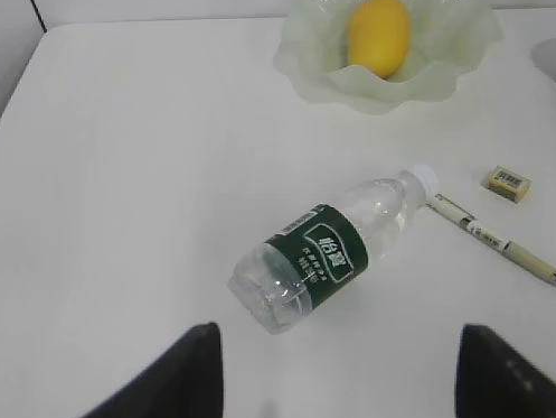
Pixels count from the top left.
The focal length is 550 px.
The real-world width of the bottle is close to six centimetres.
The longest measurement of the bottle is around eighteen centimetres.
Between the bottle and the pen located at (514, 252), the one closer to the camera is the bottle.
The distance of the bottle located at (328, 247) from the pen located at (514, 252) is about fifteen centimetres.
